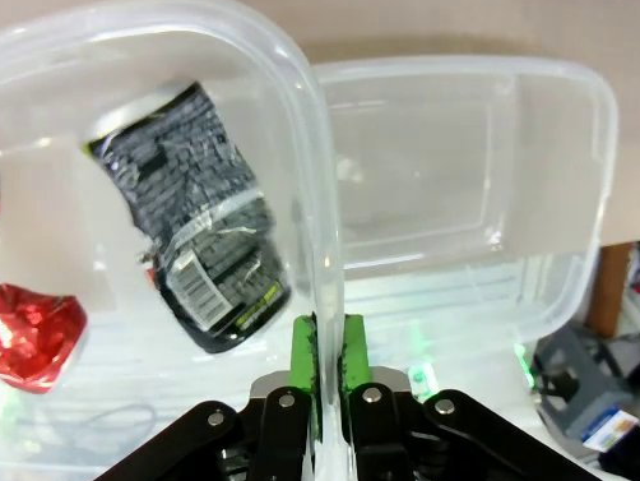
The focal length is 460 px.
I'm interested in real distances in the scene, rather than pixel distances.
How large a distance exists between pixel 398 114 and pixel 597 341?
1.731 meters

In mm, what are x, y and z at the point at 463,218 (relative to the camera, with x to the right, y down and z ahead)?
(121, -18, 377)

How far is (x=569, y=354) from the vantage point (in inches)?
62.19

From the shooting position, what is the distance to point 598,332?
1618 mm

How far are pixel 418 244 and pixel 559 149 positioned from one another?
0.476 ft

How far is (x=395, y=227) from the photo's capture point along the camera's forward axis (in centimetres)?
37.5

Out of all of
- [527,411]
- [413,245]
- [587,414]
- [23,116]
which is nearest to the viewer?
[23,116]

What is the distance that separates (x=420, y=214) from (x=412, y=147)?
6.0cm

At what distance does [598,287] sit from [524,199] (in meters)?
1.490

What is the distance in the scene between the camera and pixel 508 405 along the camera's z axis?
525mm

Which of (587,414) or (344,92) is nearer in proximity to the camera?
(344,92)

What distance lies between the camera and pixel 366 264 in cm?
39.1

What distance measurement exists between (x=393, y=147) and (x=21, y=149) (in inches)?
10.91

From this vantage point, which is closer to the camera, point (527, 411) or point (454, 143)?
point (454, 143)

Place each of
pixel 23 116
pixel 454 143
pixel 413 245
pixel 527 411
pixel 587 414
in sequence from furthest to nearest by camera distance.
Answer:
pixel 587 414, pixel 527 411, pixel 413 245, pixel 454 143, pixel 23 116

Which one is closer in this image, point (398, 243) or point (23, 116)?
point (23, 116)

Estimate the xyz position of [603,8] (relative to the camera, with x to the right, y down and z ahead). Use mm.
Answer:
(230, -188, 291)

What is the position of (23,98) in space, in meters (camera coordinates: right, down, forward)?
(-0.211, -0.101, 0.271)

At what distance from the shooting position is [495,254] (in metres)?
0.400

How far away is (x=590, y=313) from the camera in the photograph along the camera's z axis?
1.606 m

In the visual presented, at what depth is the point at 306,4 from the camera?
280 millimetres

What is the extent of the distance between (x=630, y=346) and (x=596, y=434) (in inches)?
23.46

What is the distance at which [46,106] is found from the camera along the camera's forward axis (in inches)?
10.81
